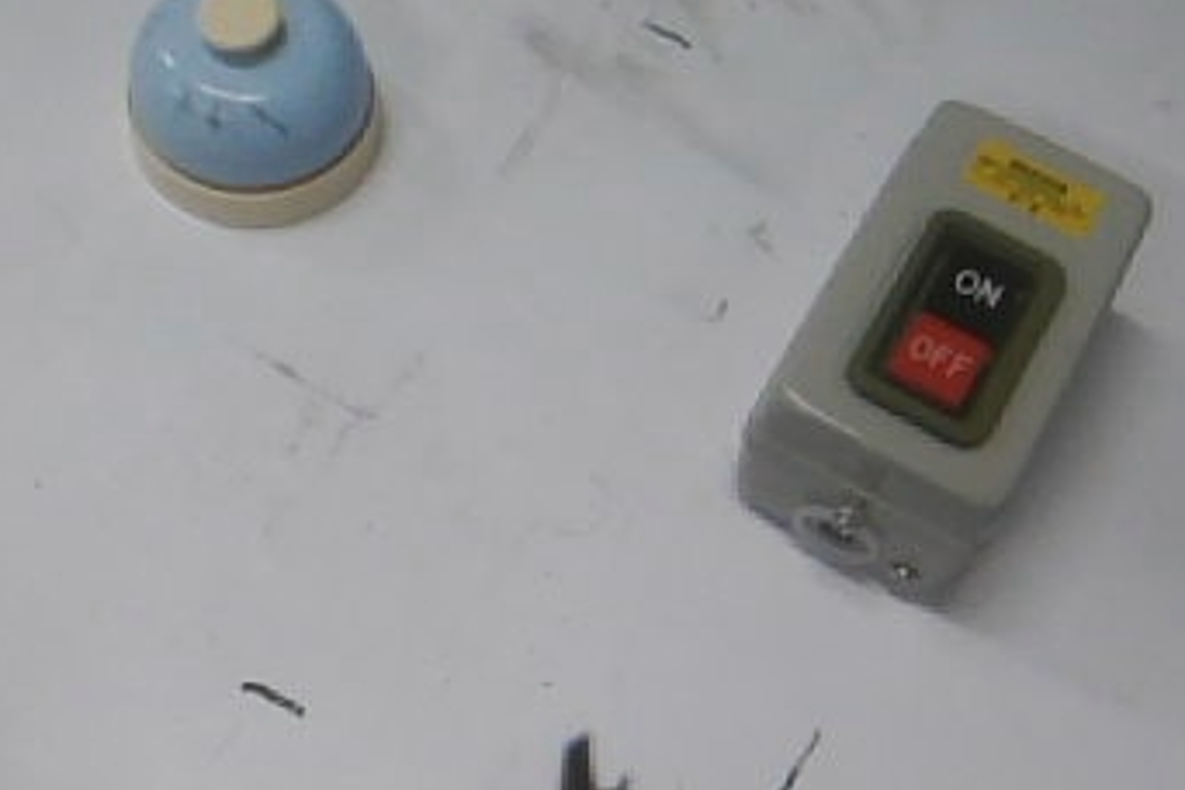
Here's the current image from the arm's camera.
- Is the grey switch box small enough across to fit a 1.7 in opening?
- No
